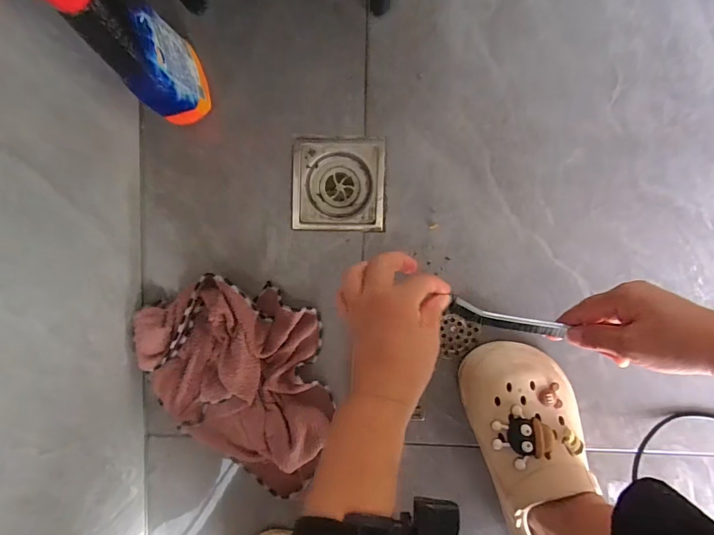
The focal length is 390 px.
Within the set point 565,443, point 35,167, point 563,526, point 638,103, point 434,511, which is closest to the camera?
point 434,511

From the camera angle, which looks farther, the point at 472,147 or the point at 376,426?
the point at 472,147

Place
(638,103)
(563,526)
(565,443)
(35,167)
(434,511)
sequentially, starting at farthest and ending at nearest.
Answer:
(638,103)
(565,443)
(563,526)
(35,167)
(434,511)

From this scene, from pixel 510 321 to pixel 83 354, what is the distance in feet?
1.259

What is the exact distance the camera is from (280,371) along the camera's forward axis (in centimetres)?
42.1

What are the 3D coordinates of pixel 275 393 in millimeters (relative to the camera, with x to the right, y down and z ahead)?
(-87, 136, 424)

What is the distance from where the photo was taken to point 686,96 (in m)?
0.408

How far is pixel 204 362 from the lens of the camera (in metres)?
0.424

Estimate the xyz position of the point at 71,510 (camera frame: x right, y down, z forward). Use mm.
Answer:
(-245, 209, 340)

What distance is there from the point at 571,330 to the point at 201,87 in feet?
1.386

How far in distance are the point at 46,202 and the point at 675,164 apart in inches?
23.01

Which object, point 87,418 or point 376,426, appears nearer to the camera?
point 376,426

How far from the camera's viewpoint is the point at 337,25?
16.52 inches

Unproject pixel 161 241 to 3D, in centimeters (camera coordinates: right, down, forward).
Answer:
(-21.4, -2.9, 43.3)

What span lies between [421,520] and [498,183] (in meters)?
0.318

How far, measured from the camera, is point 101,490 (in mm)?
376

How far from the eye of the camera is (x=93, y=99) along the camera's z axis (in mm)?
359

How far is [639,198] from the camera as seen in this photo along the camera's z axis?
412 millimetres

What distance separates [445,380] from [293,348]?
0.169m

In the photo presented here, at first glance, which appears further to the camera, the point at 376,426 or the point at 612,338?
the point at 612,338

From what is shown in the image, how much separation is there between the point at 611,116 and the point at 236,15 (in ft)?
1.353

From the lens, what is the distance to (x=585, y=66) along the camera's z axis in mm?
411

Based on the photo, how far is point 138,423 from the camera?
1.428ft
